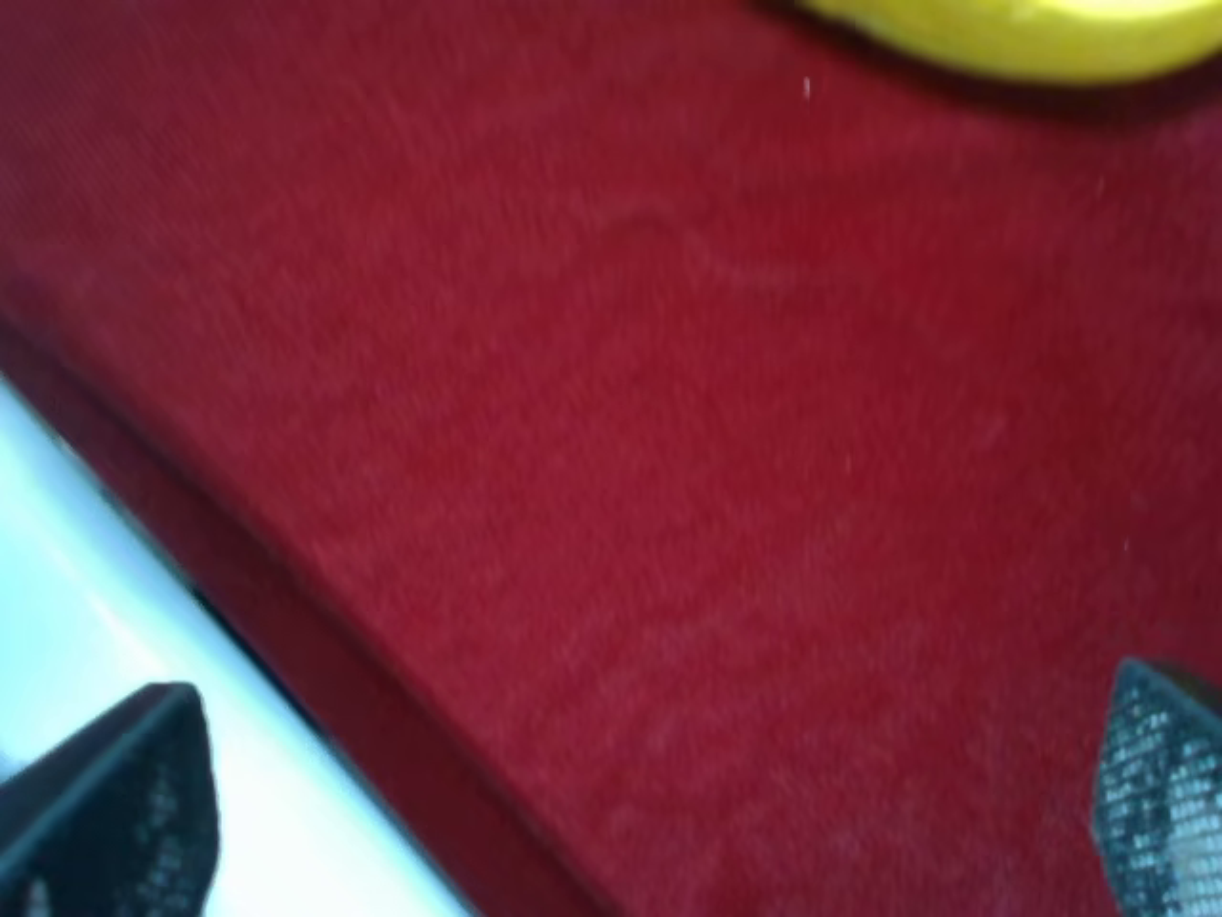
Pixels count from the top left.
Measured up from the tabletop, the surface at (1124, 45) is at 2 cm.
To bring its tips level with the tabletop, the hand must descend 20 cm.
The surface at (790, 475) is 0 cm above the tabletop.
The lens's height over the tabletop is 32 cm.
